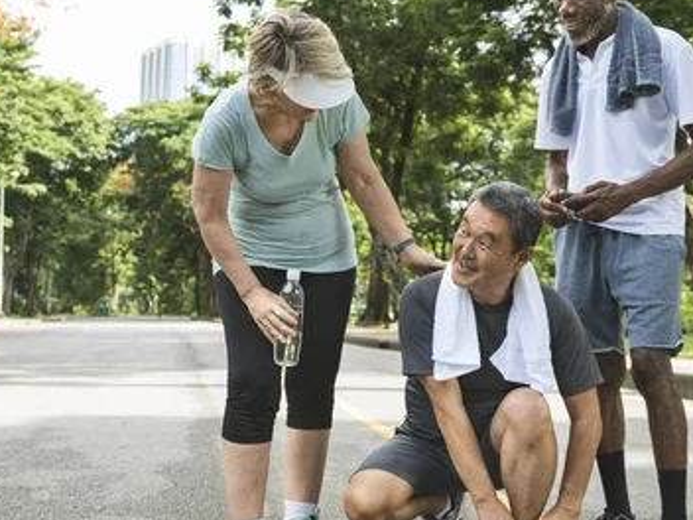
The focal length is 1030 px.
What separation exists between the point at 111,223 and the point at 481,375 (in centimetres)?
5896

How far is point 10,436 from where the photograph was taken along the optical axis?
6754mm

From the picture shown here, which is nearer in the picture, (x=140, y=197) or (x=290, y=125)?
(x=290, y=125)

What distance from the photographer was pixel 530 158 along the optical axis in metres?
32.1

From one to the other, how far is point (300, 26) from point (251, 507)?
153 centimetres

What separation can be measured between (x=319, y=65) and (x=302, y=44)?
9 centimetres

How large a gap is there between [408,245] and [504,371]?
0.67m

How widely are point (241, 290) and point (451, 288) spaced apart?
675 millimetres

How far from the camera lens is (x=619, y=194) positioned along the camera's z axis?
11.4 feet

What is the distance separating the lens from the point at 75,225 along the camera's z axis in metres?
57.6

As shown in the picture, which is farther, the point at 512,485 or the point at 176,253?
the point at 176,253

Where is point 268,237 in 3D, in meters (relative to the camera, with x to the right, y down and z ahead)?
(-0.27, -0.08, 3.53)

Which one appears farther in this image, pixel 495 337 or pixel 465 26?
pixel 465 26

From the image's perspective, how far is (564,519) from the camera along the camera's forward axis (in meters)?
3.12

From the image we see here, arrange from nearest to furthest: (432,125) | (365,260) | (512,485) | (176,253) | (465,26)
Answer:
(512,485) → (465,26) → (432,125) → (365,260) → (176,253)

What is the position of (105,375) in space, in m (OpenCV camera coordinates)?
(-2.74, 1.31, 11.77)

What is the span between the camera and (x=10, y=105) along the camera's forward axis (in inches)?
1258

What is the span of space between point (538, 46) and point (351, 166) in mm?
12351

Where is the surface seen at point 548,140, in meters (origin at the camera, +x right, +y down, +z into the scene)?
(0.77, -0.45, 3.91)

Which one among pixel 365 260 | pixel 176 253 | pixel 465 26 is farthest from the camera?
pixel 176 253

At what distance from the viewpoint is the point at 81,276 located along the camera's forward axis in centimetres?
7048

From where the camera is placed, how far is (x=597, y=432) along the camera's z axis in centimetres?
326

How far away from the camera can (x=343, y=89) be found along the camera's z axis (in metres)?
3.25
